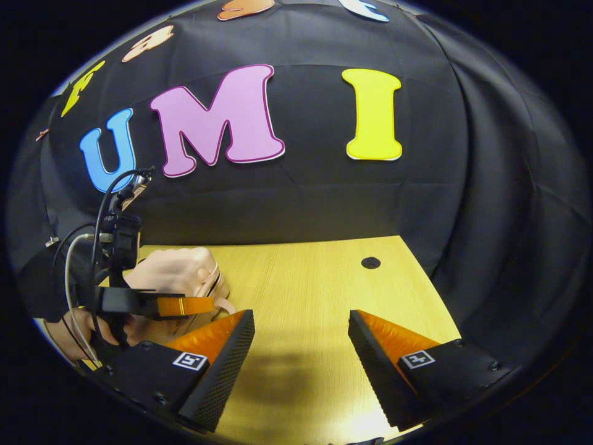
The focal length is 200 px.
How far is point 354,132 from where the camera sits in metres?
0.437

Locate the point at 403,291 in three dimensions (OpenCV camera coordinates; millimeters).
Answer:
(255, 183, 396)

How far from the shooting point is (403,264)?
1.603 feet

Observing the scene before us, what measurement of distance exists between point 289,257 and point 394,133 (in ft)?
1.675

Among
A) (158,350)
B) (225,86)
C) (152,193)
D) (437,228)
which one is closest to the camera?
(158,350)

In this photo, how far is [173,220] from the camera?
596mm

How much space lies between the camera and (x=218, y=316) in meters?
0.393

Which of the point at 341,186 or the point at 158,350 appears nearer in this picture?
the point at 158,350

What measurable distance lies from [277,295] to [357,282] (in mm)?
205

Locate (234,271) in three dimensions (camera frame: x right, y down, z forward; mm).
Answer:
(-186, 166, 556)

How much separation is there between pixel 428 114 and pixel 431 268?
664 mm

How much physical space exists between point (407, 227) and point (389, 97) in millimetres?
467

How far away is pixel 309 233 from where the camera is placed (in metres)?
0.631

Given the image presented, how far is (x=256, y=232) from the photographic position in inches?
24.96

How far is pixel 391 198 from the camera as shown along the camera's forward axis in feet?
1.778

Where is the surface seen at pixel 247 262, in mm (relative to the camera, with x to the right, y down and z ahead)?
(-154, 141, 597)

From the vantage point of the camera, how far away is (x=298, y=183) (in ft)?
1.704

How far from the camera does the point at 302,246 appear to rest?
650 mm

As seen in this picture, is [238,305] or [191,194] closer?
[238,305]

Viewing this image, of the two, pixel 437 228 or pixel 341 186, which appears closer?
pixel 341 186

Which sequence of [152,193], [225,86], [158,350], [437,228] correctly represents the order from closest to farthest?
[158,350]
[225,86]
[152,193]
[437,228]

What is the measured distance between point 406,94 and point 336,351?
0.713 metres

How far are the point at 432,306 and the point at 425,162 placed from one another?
0.443 m
